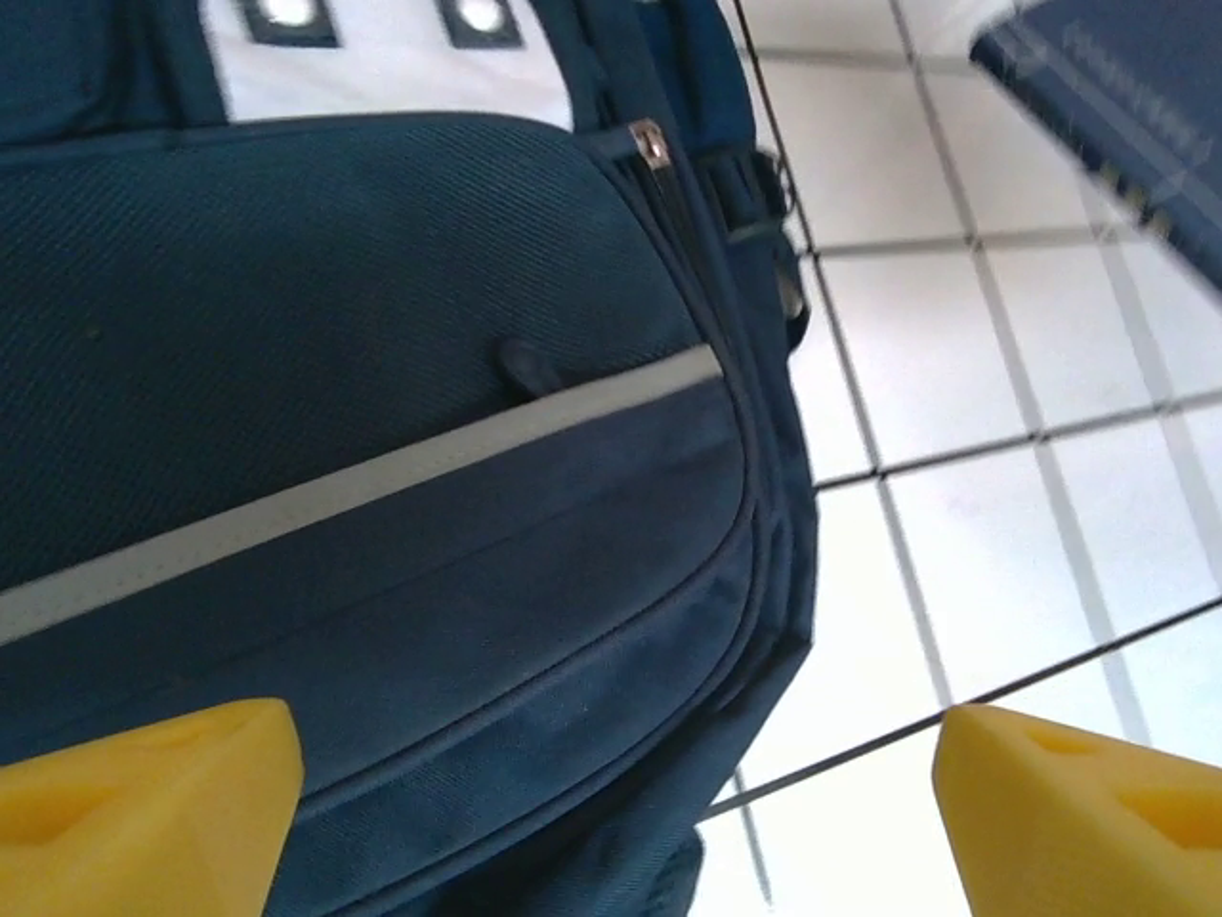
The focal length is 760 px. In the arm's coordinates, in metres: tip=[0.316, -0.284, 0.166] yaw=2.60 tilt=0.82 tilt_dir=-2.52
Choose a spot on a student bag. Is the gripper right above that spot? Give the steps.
Student bag: at (382, 383)
Where the gripper would land: (464, 707)
Gap right in the image ~ -0.025 m
Gap up in the image ~ 0.076 m
Image right, in the arm's axes = (cos(yaw), sin(yaw)) = (cos(2.60), sin(2.60)) = (-0.857, 0.516)
Image up, in the arm's axes = (-sin(yaw), cos(yaw)) = (-0.516, -0.857)
Move = gap right * image right + gap up * image up = -0.025 * (-0.857, 0.516) + 0.076 * (-0.516, -0.857) = (-0.018, -0.078) m
Goal = tip + move = (0.316, -0.284) + (-0.018, -0.078) = (0.298, -0.362) m
Distance to move = sqrt((-0.018)**2 + (-0.078)**2) = 0.080 m
Lined up (within 0.02 m)? 0.080 >= 0.02, so no
